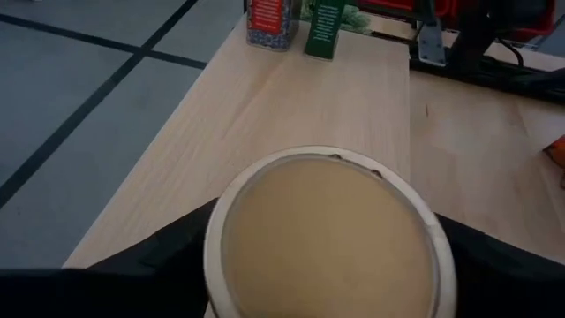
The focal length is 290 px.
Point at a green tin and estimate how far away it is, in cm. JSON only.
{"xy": [325, 26], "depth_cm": 27.6}
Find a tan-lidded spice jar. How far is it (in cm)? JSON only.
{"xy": [326, 234], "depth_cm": 8.2}
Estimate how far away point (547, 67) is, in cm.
56.7
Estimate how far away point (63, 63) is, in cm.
149.7
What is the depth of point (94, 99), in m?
1.355
